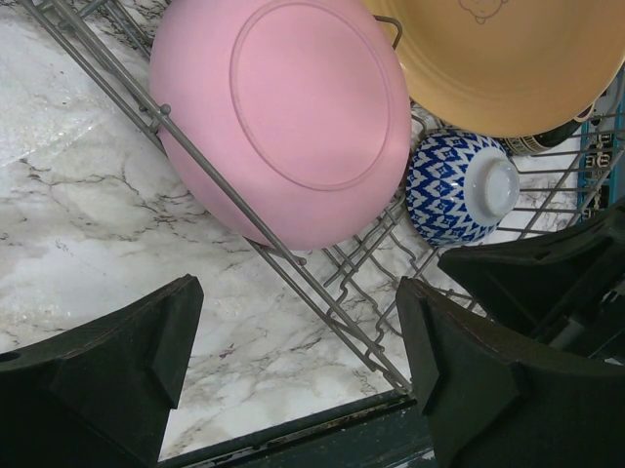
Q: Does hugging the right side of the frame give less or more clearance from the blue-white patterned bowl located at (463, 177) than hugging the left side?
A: Less.
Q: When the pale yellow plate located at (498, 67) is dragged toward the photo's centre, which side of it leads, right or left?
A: Left.
